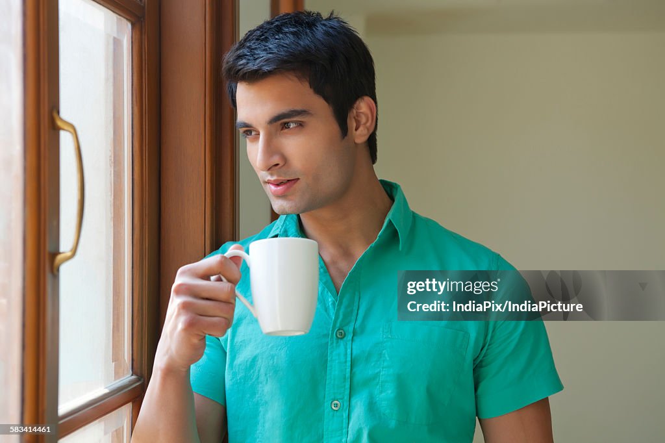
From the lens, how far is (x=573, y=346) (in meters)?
4.05

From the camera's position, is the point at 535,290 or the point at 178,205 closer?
the point at 178,205

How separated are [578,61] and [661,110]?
61 cm

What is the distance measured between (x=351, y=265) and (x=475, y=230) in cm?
302

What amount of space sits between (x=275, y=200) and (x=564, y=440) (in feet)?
11.8

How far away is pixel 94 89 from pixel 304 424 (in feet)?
2.12

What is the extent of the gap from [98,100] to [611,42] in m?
3.91

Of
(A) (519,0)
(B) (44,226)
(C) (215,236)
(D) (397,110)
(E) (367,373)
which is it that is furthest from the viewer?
(D) (397,110)

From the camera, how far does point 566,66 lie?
4.12m

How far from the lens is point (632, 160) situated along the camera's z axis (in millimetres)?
4086

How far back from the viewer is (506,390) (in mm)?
1104

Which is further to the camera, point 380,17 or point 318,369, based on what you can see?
point 380,17

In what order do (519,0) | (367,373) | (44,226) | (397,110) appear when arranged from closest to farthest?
(44,226) → (367,373) → (519,0) → (397,110)

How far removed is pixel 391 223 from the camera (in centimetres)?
120

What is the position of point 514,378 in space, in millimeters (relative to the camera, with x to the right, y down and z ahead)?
(317, 274, 1109)

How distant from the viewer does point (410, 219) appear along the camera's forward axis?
1.23 meters

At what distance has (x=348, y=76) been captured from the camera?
1.22 metres

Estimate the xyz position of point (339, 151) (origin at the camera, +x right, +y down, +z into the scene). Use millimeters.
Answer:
(14, -130, 1180)

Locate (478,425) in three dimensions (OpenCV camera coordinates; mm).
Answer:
(897, 1253, 3912)

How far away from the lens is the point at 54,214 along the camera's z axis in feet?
2.80

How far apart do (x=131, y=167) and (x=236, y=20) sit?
15.8 inches

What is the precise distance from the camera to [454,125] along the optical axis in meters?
4.13

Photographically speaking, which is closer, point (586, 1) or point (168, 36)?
point (168, 36)
